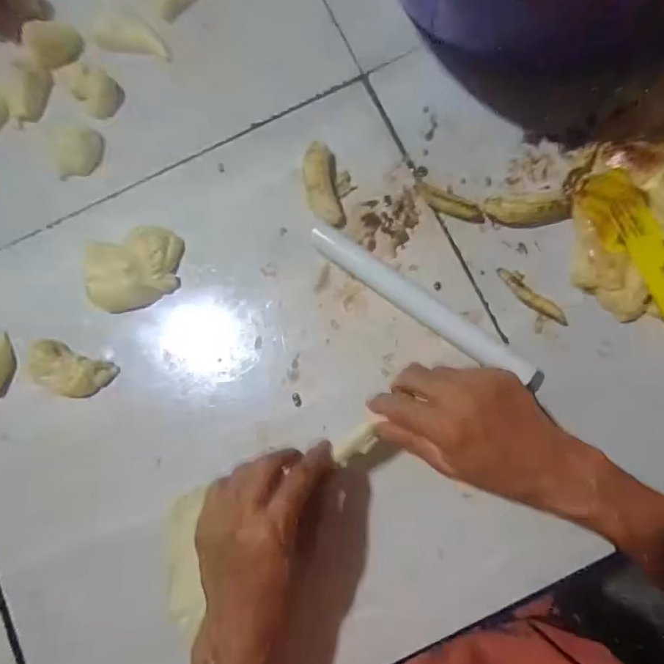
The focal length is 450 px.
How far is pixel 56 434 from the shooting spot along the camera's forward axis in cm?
45.2

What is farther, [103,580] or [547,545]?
[103,580]

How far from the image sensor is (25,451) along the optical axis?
16.84 inches

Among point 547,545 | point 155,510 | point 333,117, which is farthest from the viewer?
point 155,510

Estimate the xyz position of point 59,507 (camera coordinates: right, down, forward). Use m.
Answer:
(-0.264, 0.173, 0.446)

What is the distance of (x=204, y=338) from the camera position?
1.397ft

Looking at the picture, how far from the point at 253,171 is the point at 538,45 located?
10.99 inches

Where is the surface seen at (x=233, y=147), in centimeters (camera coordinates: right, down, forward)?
(-9.5, -17.9, 46.0)

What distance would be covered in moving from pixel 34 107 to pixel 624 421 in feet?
2.073

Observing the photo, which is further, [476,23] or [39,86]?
[39,86]

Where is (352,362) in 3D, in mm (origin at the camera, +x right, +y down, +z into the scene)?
(19, 28, 404)

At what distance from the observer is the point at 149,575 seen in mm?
517

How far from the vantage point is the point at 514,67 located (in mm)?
415

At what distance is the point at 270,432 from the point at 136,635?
30.4 cm

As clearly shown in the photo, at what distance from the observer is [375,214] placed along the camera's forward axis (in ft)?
1.404

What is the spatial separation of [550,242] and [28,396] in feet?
1.639

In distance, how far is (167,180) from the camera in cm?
46.1

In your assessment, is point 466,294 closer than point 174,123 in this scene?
Yes

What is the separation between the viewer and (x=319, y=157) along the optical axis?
42.3 centimetres

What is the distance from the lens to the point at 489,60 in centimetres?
41.9

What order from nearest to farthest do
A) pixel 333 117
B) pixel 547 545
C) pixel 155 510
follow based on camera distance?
pixel 547 545, pixel 333 117, pixel 155 510

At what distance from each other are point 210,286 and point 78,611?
351 millimetres

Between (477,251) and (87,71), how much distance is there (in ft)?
1.355
